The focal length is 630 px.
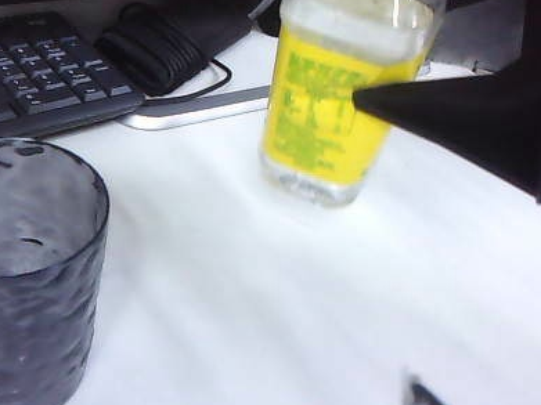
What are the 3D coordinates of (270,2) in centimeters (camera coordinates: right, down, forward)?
(0.0, -18.3, 56.5)

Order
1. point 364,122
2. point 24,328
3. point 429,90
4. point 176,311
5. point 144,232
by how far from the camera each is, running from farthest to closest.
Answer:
point 144,232 → point 176,311 → point 364,122 → point 429,90 → point 24,328

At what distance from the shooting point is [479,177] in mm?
483

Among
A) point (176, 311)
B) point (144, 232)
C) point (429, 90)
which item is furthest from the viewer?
point (144, 232)

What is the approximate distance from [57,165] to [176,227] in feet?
0.427

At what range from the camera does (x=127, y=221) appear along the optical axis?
0.360m

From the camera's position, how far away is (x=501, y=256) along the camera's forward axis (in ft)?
1.370

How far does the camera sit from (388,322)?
1.153 ft

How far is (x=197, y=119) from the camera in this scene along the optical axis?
451 millimetres

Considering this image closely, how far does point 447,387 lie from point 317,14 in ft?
0.649

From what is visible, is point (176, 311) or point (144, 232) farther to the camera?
point (144, 232)

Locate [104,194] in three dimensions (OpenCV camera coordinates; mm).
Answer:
(-62, -3, 231)

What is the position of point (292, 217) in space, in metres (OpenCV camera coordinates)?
(0.014, 0.009, 0.398)

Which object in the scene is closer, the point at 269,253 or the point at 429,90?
the point at 429,90

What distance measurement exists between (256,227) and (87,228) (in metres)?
0.149

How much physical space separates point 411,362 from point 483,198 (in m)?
0.173

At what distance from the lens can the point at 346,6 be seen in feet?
0.792

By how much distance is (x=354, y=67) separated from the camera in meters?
0.259

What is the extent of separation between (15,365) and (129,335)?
7.9cm

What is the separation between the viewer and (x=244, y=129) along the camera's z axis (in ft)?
1.509

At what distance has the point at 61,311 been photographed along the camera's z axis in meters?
0.223

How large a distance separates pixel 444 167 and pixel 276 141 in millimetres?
215

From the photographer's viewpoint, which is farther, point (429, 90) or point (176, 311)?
point (176, 311)
